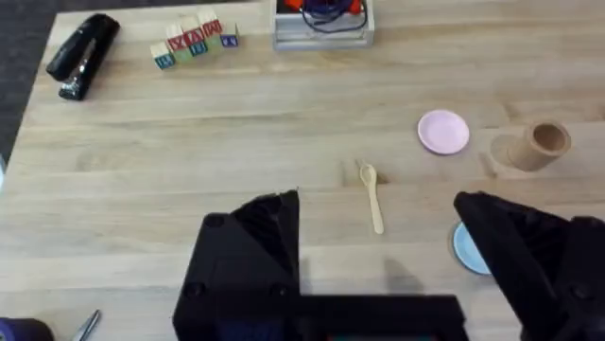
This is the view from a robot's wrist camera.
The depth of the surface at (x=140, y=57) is 65.0 cm.
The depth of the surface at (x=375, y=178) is 53.3 cm.
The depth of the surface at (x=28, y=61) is 176.4 cm.
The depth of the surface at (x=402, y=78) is 60.5 cm.
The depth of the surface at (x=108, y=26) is 66.0 cm.
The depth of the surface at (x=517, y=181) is 52.3 cm.
